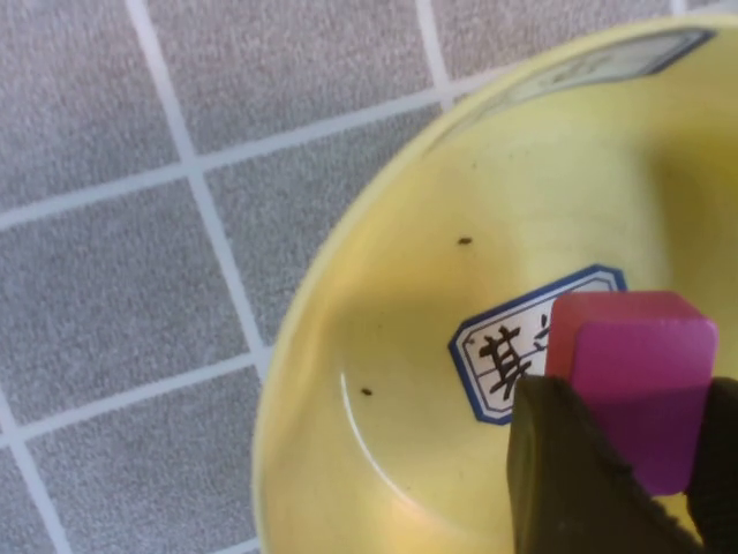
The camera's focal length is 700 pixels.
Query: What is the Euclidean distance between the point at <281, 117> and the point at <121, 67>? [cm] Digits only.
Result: 2.8
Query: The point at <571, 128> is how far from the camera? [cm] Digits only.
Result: 12.8
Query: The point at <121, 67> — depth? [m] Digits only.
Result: 0.121
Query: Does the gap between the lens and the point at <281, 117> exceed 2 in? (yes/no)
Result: Yes
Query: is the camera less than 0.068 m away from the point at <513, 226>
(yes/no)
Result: No
